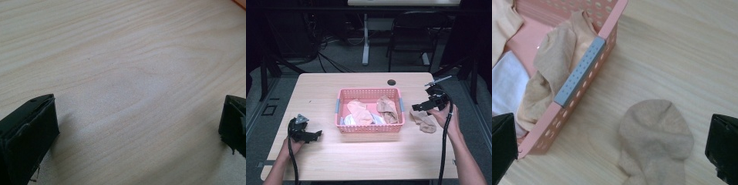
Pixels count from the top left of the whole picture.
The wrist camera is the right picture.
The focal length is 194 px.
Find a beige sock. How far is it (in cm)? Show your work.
Position in the image: (654, 147)
Edge pixels: (619, 155), (685, 160)
Size in the image = sqrt((685 - 619)^2 + (160 - 155)^2) = 66 px
Physical size ≈ 7.7 cm
Distance = focal length * physical size / size in the image = 194 * 7.7 / 66 = 22.6 cm
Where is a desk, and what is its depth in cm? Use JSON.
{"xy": [693, 49], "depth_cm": 27.0}
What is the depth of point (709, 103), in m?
0.24
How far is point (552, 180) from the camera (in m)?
0.24
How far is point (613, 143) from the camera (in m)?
0.24
